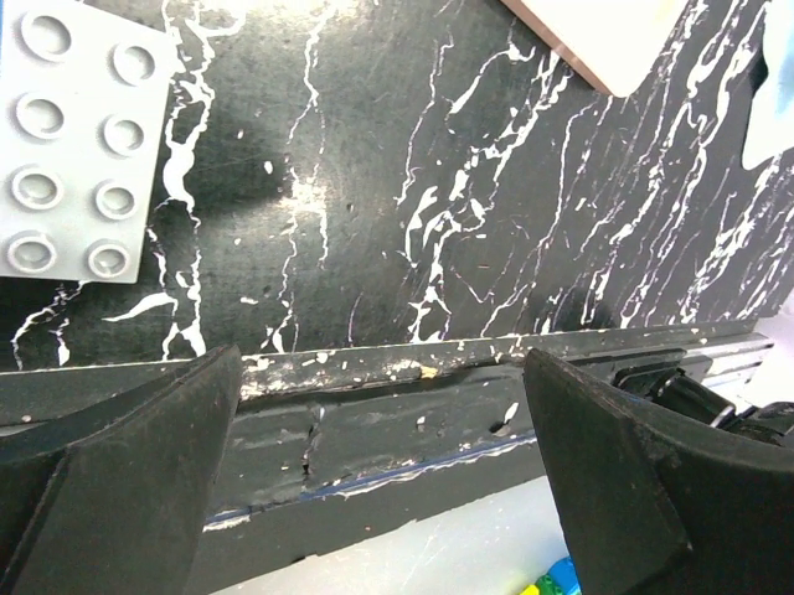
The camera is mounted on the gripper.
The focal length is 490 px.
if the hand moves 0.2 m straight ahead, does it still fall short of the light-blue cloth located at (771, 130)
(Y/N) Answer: Y
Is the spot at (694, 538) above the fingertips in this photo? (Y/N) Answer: N
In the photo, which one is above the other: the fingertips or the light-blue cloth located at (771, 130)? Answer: The light-blue cloth located at (771, 130)
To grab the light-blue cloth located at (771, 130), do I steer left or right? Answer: Right
